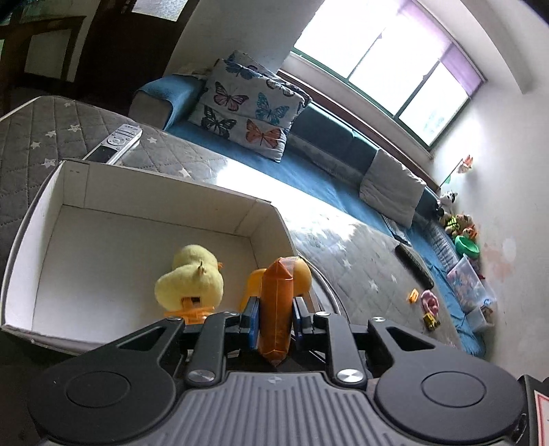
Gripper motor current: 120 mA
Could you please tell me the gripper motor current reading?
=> 120 mA.
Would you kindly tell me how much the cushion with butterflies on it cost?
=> I'm sorry, but I can't tell its price from the photo.
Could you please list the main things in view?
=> A box, plush toy, orange object, remote, sofa, cushions, window and gripper.
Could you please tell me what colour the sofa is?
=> Blue.
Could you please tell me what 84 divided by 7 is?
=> 84 divided by 7 is 12.
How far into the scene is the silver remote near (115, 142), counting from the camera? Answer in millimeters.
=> 339 millimetres
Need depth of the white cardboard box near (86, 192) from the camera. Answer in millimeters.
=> 228 millimetres
